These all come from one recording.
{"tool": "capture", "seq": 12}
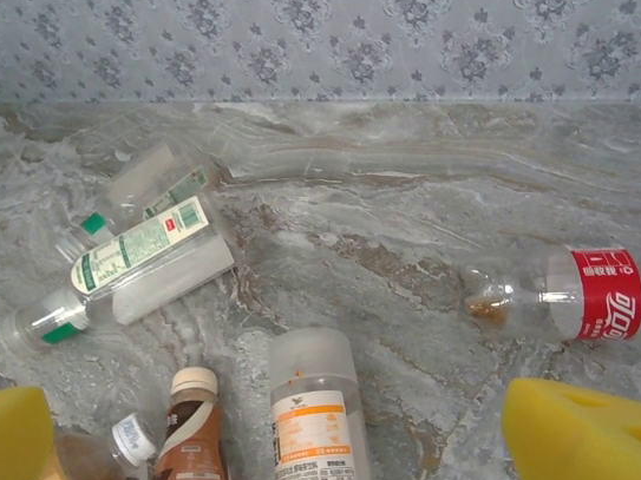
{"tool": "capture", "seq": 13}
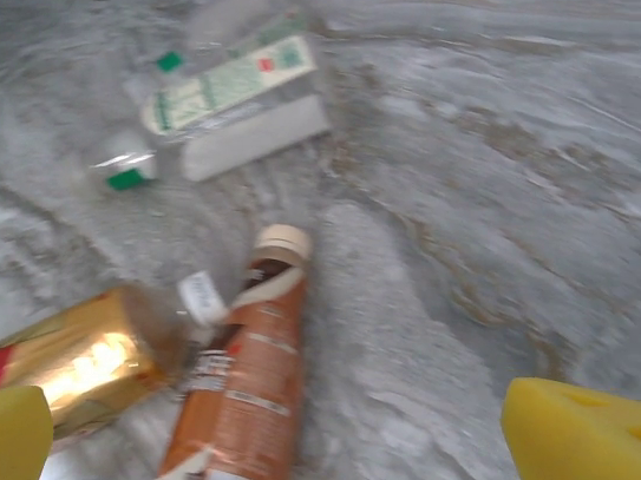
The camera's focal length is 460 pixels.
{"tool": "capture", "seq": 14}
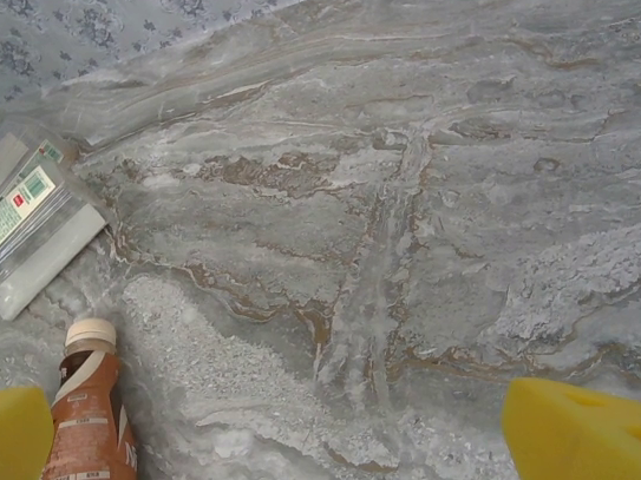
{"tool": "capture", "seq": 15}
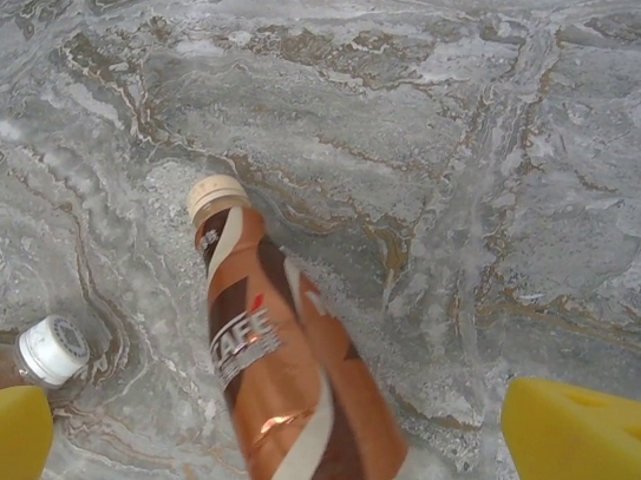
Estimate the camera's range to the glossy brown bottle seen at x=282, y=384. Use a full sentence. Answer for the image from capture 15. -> The camera sees the glossy brown bottle seen at x=282, y=384 at a depth of 162 mm.
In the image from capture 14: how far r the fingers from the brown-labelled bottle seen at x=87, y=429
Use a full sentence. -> The gap between the jaw tips and the brown-labelled bottle seen at x=87, y=429 is about 200 mm.
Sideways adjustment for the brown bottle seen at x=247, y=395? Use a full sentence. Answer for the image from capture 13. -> Laterally, the brown bottle seen at x=247, y=395 lies away from the gripper tips by 12 mm to the left.
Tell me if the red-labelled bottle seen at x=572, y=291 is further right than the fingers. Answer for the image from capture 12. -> yes
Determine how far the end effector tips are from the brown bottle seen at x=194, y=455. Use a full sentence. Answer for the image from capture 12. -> From the fingertips, the distance to the brown bottle seen at x=194, y=455 comes to 213 mm.
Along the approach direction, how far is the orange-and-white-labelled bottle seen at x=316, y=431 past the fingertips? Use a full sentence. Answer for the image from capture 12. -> Depth-wise, along the approach, the orange-and-white-labelled bottle seen at x=316, y=431 lies in front of the fingers by 115 mm.
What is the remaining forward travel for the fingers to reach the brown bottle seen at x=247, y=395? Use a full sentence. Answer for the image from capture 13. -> Along the tool axis, the brown bottle seen at x=247, y=395 sits beyond the tool tip by 88 mm.
